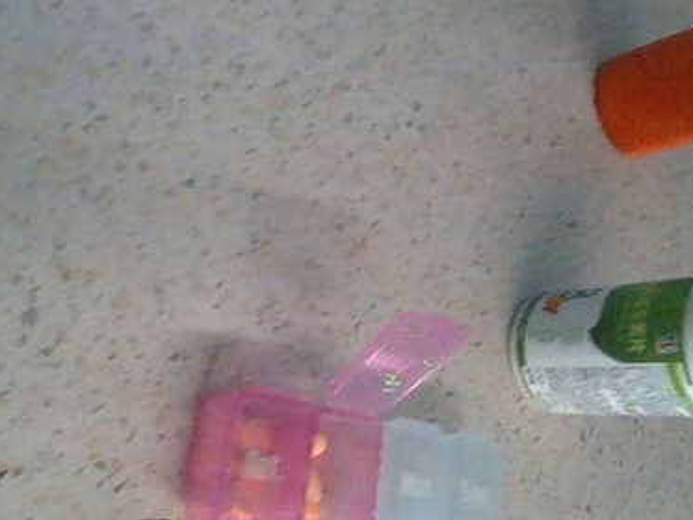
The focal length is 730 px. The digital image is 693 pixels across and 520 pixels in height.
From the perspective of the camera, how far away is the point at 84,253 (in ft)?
0.615

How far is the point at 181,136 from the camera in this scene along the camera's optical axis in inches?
8.40

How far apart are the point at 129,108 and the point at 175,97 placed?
0.65 inches

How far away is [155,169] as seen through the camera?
206mm

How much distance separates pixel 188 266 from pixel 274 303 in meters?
0.032

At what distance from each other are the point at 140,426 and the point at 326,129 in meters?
0.120

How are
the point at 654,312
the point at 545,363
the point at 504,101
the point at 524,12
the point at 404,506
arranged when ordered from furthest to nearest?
the point at 524,12 > the point at 504,101 > the point at 545,363 > the point at 654,312 > the point at 404,506

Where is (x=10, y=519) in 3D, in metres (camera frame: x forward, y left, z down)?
(0.164, 0.081, 0.063)

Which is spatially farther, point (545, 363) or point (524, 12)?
point (524, 12)

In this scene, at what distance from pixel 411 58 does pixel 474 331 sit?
11.0 cm

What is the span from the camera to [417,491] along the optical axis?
22.6cm

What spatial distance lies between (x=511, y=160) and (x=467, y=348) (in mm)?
89

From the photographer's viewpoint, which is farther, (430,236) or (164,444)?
(430,236)

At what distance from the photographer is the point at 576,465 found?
12.89 inches

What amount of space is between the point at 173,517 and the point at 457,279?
0.147m

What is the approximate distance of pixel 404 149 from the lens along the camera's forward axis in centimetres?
28.0

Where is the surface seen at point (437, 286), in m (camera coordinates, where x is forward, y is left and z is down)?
(0.281, -0.034, 0.011)

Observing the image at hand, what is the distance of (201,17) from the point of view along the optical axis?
0.737 ft

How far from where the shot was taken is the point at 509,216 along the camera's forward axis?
31.9 centimetres

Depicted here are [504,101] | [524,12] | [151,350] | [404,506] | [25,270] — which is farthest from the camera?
[524,12]

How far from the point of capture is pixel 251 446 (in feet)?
0.617

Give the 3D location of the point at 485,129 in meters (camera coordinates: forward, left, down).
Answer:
(0.316, -0.058, -0.055)
